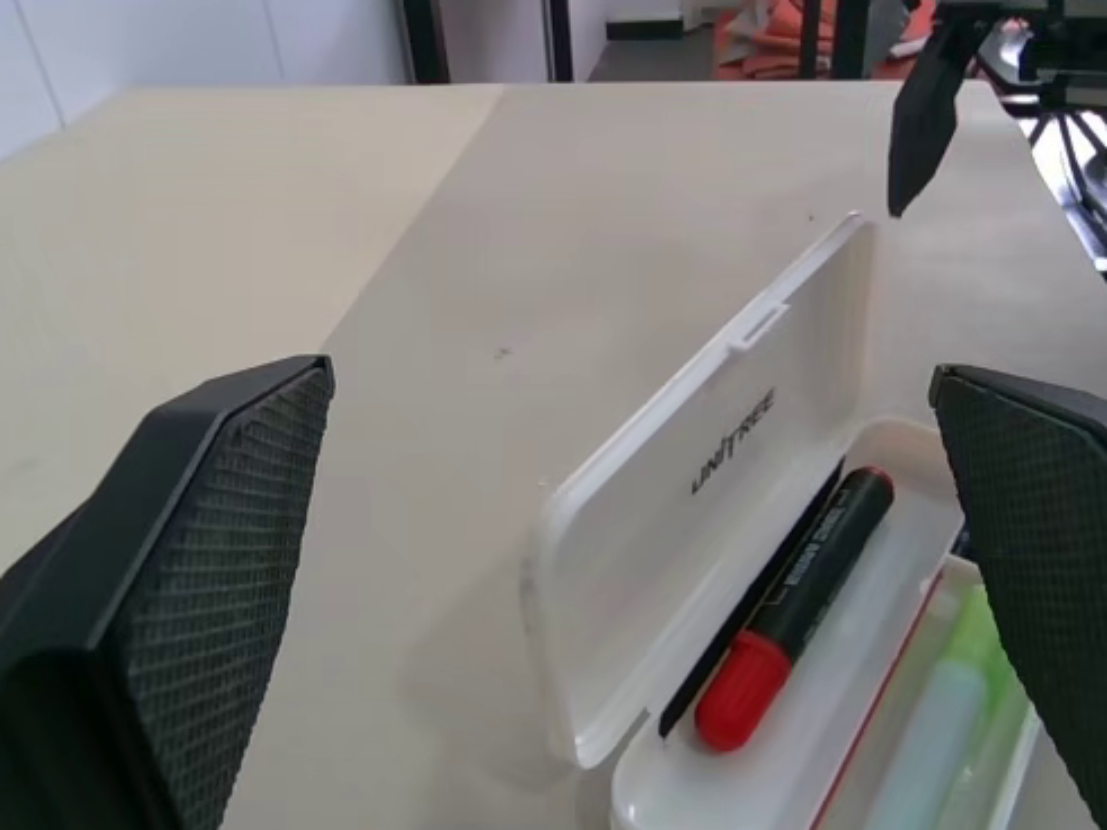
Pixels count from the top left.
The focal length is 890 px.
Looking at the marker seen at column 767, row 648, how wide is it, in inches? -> 0.7 inches
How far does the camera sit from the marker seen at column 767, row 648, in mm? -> 251 millimetres
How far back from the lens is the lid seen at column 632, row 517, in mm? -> 217 millimetres
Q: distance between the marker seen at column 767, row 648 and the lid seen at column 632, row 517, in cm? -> 6.9 centimetres
